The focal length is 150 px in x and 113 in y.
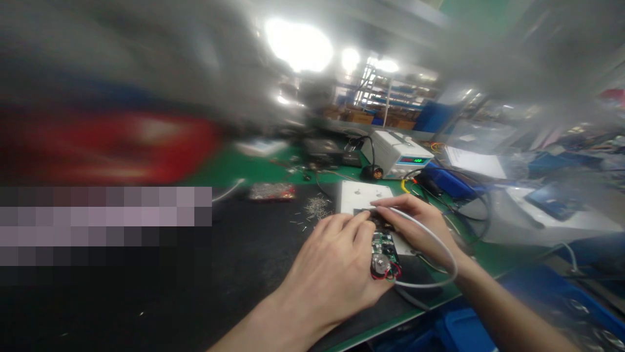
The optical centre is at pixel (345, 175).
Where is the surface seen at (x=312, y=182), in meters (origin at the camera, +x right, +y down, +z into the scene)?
(-0.095, 0.025, 0.442)

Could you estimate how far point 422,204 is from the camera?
229 mm

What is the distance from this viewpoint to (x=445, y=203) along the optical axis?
0.479 m

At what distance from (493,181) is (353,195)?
1.817 feet

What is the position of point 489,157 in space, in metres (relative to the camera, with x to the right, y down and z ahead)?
(0.598, -0.104, 0.636)

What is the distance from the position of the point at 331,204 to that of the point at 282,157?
27.6 cm

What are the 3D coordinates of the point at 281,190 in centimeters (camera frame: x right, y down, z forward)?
(-15.6, 4.5, 37.3)

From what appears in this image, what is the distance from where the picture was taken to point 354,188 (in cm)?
34.9

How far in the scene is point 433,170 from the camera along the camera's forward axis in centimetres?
58.1

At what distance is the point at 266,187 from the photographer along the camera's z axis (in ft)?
1.220

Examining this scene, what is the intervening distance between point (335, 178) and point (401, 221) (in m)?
0.290

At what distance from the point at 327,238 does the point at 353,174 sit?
0.361m

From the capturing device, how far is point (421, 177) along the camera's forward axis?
1.881ft

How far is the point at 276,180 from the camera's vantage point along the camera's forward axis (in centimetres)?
41.5

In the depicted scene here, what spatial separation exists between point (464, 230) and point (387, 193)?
265 millimetres

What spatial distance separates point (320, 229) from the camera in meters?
0.207

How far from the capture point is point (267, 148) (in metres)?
0.522
